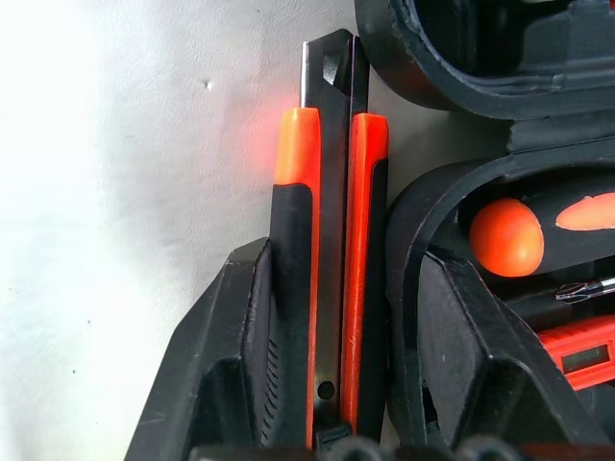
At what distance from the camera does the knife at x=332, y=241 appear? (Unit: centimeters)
10 cm
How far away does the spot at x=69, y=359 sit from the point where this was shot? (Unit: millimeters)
98 mm
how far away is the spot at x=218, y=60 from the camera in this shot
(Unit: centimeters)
10 cm
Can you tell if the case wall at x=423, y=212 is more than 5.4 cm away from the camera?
yep
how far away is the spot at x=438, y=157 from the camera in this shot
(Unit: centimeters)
12 cm
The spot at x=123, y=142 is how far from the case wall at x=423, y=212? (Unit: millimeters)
77 mm
